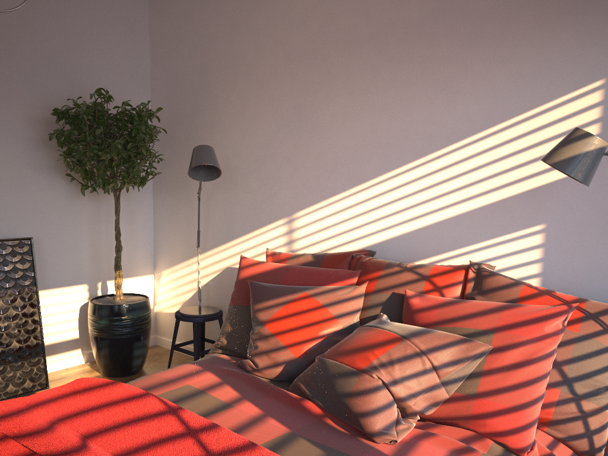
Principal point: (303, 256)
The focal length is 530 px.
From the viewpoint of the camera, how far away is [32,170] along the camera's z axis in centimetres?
361

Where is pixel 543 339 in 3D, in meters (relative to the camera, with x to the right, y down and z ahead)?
(0.90, 0.31, 1.98)

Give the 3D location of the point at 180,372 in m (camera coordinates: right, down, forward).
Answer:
(-0.55, 0.52, 2.36)

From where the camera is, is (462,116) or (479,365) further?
(462,116)

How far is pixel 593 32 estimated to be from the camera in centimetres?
229

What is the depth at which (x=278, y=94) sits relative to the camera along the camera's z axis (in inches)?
135

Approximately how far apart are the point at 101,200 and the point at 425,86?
8.41 ft

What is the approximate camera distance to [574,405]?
2.01 meters

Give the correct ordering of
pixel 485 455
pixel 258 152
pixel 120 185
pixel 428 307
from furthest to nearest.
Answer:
pixel 120 185 > pixel 258 152 > pixel 428 307 > pixel 485 455

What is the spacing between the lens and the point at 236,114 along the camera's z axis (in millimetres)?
3691

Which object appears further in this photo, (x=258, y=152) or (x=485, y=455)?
(x=258, y=152)

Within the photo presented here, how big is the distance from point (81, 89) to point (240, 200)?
1425 millimetres

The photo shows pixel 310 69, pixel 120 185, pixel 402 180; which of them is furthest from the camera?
pixel 120 185

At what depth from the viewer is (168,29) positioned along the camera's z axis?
406 centimetres

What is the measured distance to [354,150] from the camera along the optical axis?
3.11 metres

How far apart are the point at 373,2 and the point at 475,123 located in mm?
937

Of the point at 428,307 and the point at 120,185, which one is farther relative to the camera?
the point at 120,185

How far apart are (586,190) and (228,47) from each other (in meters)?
2.51

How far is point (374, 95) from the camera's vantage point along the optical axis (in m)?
2.99

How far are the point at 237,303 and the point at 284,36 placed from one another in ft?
5.74

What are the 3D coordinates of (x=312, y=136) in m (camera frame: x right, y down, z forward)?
(0.05, -0.76, 3.30)

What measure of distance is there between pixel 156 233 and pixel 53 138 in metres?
1.20

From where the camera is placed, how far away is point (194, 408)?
1965 millimetres
